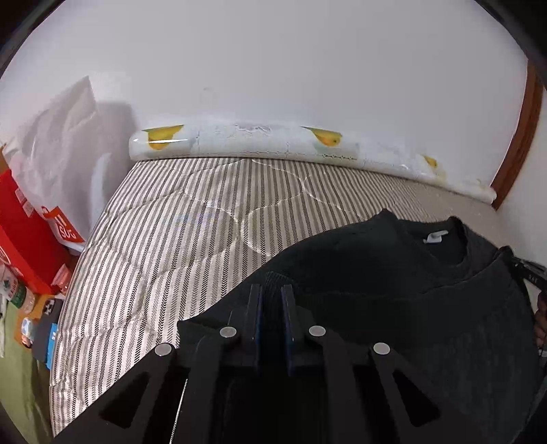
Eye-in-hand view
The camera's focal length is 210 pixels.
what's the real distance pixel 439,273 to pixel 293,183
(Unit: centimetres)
about 20.4 centimetres
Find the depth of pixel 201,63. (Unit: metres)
about 0.214 metres
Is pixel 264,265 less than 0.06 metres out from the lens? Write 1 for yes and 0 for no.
0
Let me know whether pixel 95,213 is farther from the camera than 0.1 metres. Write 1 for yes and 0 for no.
1
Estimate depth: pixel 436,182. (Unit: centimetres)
about 31.0 centimetres
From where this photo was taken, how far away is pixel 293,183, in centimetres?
about 25.5 centimetres
